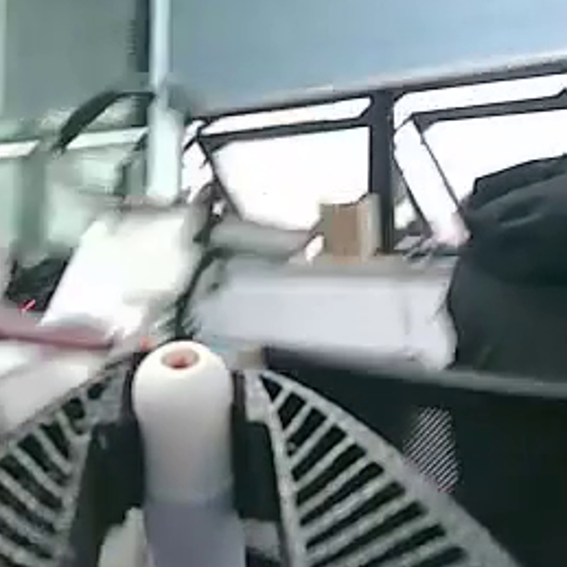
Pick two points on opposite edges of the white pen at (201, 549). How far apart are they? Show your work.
Actual size ≈ 1.3 cm
Edges: (147, 555), (243, 546)
Apparent size = √((243 - 147)² + (555 - 546)²) = 96 px
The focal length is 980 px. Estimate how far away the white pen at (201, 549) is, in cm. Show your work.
Depth = focal length × actual size / apparent size = 980 × 1.3 / 96 = 13.3 cm
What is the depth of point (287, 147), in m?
2.891
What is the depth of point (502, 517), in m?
0.714
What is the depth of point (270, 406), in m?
0.125
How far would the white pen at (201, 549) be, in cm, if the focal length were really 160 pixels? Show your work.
Depth = focal length × actual size / apparent size = 160 × 1.3 / 96 = 2.2 cm
